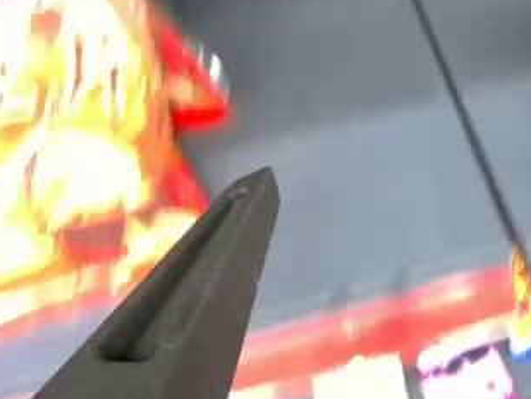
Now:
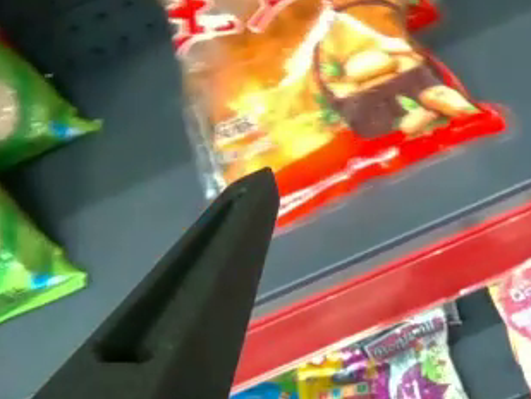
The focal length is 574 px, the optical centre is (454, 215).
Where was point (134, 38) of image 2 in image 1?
out of view
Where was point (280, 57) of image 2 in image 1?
out of view
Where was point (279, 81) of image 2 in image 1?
out of view
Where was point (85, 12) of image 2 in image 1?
out of view
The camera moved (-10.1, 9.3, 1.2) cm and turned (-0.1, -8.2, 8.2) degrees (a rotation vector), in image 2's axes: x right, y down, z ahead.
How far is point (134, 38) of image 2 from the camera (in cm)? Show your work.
In image 1: out of view, so can't triangulate
Estimated depth ~ 48.7 cm
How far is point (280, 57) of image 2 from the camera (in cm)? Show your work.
In image 1: out of view, so can't triangulate
Estimated depth ~ 31.7 cm
